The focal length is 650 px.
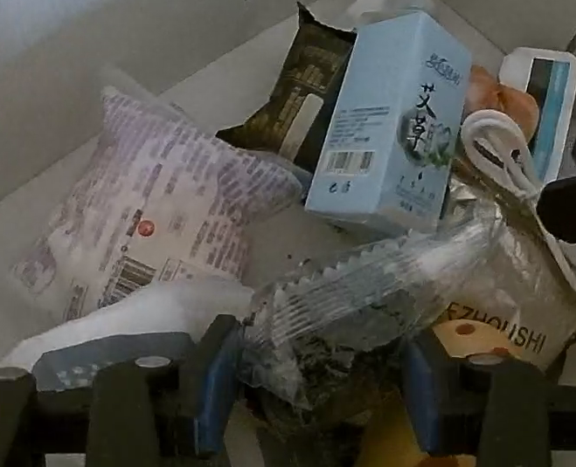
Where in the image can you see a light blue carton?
[388, 127]

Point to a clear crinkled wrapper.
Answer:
(362, 292)

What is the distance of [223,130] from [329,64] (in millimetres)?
52

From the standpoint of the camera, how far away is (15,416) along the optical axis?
83 millimetres

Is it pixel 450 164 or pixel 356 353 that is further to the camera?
pixel 450 164

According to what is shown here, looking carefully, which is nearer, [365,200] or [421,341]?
[421,341]

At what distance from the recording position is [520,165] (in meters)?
0.21

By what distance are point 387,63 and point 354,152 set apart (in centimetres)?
3.1

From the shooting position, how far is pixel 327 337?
0.439 feet

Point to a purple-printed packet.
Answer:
[143,196]

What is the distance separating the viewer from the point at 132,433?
0.271 ft

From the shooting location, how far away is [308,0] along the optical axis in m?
0.28

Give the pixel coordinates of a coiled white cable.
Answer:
(493, 153)

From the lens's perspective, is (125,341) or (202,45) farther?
(202,45)

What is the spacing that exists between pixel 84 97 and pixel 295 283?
0.413 feet

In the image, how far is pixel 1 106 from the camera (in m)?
0.20

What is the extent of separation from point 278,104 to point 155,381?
138 mm

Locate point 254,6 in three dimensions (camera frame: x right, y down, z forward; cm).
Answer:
(-1.4, -9.2, 25.4)

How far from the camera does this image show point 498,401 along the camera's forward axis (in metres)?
0.09

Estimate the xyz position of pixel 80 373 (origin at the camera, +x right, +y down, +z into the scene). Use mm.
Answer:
(-42, 28, 125)

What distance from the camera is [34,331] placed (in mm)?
214
